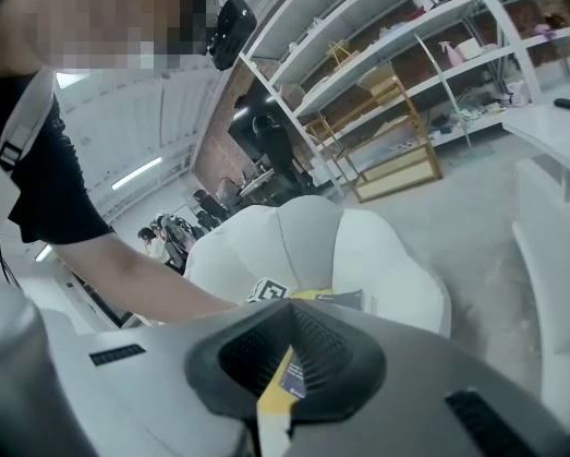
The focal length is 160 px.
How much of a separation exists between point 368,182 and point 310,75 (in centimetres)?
154.6

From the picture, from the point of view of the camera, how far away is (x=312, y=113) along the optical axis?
1.742m

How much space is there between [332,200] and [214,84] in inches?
116.02

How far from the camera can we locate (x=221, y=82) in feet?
6.885

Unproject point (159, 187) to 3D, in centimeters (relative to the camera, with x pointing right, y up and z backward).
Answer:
(-380.8, 121.5, -426.1)

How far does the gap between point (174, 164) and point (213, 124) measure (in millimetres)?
1858

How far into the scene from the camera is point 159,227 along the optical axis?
196.2cm

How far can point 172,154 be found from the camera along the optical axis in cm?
356.8

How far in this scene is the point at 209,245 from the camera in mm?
609

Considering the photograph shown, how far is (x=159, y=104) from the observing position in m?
1.988

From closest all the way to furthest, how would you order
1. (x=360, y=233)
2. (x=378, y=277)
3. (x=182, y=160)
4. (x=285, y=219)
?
(x=378, y=277), (x=360, y=233), (x=285, y=219), (x=182, y=160)

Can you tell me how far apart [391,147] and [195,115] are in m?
3.942

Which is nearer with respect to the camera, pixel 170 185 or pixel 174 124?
pixel 174 124

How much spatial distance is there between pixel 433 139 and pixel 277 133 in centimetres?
128.1

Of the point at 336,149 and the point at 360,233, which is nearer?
the point at 360,233

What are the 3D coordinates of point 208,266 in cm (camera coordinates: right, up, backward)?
(-28.4, -14.3, -58.1)

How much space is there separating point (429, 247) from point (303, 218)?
572 millimetres

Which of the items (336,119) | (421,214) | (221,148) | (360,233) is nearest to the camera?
(360,233)

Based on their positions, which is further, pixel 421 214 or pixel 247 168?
pixel 247 168

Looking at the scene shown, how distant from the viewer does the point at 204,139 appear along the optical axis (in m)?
3.579

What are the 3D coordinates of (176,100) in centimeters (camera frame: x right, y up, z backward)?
(-199.9, 226.9, -220.4)

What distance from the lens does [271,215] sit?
610 mm

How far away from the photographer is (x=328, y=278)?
505 mm
